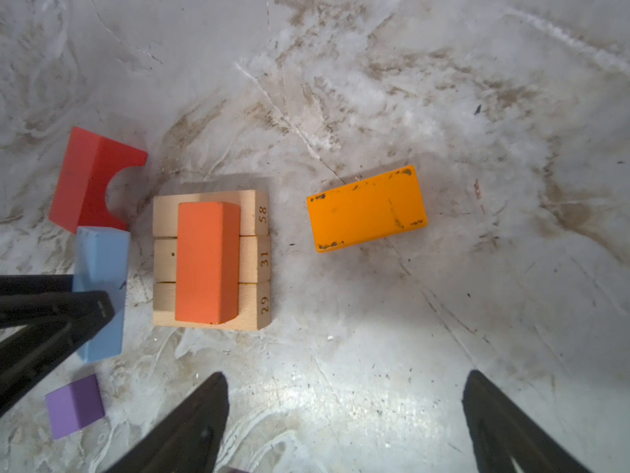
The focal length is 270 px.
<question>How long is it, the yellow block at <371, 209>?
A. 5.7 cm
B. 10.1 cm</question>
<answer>A.</answer>
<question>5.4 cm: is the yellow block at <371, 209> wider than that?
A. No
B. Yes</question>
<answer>A.</answer>
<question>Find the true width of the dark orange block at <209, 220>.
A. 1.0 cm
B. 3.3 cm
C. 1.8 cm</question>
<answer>B.</answer>
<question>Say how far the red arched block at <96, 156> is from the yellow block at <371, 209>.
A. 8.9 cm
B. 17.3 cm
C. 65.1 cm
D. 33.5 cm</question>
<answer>B.</answer>
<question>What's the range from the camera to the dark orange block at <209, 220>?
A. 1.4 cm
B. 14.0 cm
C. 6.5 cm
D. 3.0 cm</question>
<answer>B.</answer>
